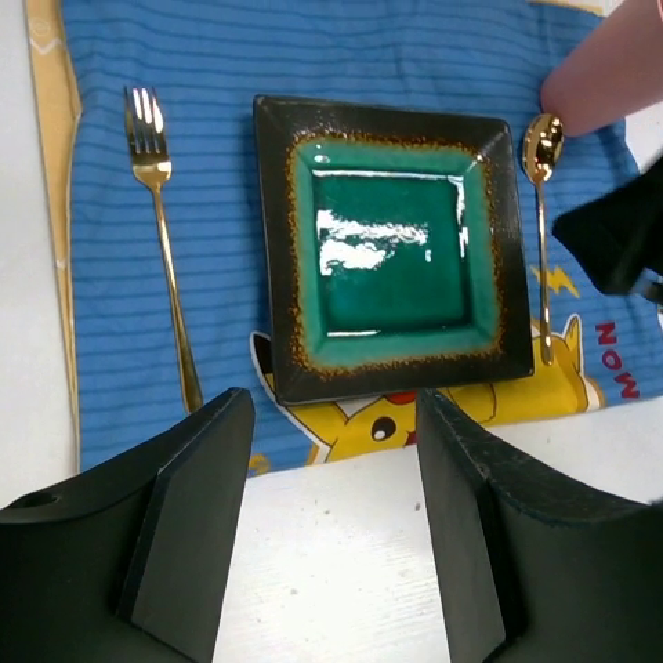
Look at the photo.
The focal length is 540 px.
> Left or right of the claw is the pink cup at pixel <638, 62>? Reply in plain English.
Measured against the claw, the pink cup at pixel <638, 62> lies right.
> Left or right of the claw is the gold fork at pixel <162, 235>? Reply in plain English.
Measured against the claw, the gold fork at pixel <162, 235> lies left.
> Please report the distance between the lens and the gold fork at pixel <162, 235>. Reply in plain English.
The camera depth at the gold fork at pixel <162, 235> is 35 cm.
